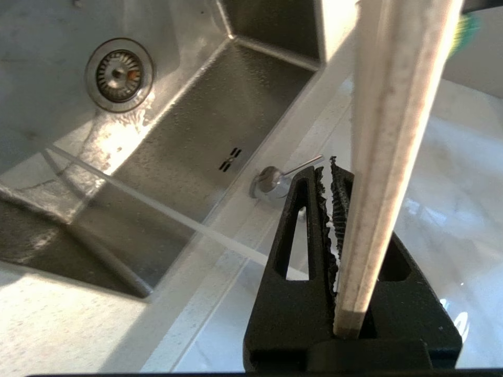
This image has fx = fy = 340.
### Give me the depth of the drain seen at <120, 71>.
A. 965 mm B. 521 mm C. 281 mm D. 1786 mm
B.

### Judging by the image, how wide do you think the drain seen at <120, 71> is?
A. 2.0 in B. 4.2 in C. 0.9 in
B.

